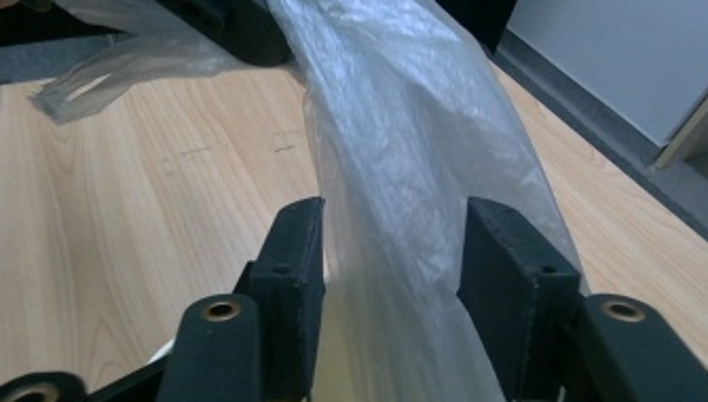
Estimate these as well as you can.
- Which of these two is further from the camera: pixel (520, 53), pixel (212, 189)?
A: pixel (212, 189)
B: pixel (520, 53)
- B
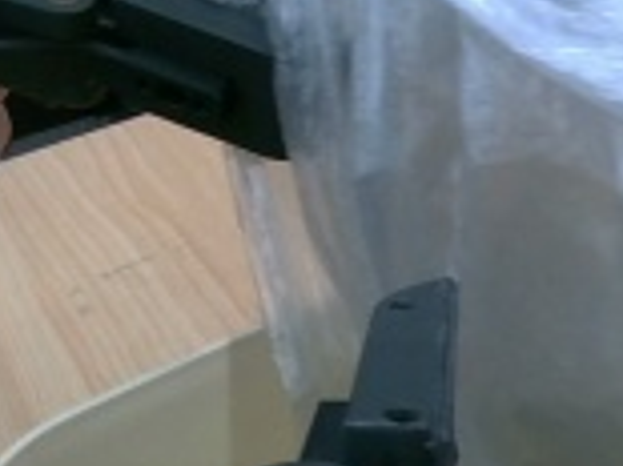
- Which of these two is further from the camera: pixel (202, 14), pixel (416, 331)?
A: pixel (202, 14)
B: pixel (416, 331)
- A
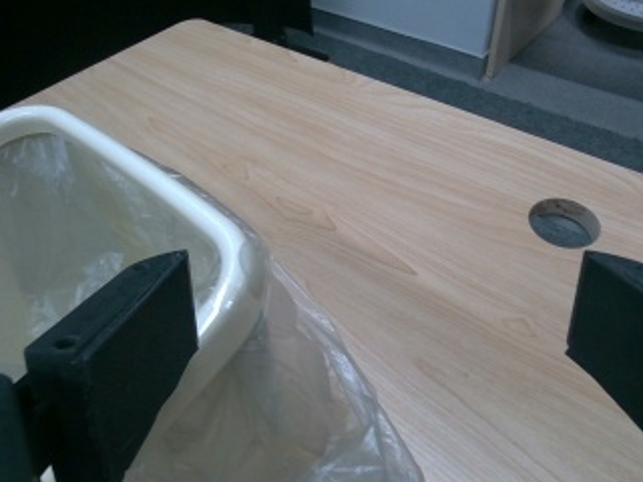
- Which of these two is further from the camera: pixel (240, 306), pixel (29, 318)?
A: pixel (29, 318)
B: pixel (240, 306)
- A
